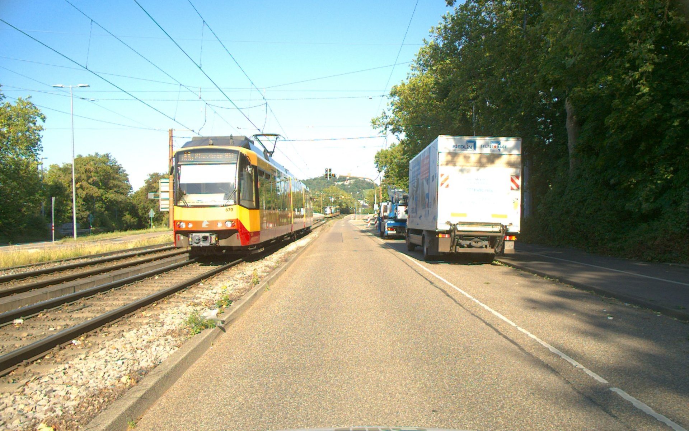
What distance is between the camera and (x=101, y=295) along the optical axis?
35.7 ft

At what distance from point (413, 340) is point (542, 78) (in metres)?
12.4

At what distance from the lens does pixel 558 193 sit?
25.2 m

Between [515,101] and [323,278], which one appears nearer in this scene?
[323,278]

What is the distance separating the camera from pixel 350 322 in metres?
8.22

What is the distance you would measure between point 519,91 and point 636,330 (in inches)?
867

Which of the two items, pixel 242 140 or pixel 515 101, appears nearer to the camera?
pixel 242 140

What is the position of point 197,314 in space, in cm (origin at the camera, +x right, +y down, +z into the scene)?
(-223, 143, 847)

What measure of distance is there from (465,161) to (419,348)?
11.5m

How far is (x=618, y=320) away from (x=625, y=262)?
8.65 m

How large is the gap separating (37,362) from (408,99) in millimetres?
41356

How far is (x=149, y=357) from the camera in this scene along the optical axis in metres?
5.61

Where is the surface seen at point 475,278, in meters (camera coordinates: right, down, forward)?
(3.05, 1.56, 14.15)

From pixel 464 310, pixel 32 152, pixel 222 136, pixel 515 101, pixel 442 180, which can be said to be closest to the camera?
pixel 464 310

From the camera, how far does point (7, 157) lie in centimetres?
5406

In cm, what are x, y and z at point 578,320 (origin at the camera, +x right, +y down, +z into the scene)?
(339, 154, 858)

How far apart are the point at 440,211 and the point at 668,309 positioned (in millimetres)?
8385

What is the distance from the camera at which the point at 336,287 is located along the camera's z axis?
40.1 feet

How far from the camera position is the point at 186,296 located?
1082 cm

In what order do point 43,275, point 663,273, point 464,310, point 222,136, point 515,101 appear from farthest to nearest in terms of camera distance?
point 515,101, point 222,136, point 43,275, point 663,273, point 464,310

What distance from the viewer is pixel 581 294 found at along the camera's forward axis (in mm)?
11574

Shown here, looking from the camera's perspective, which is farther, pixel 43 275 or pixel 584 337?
pixel 43 275

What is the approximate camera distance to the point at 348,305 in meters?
9.70
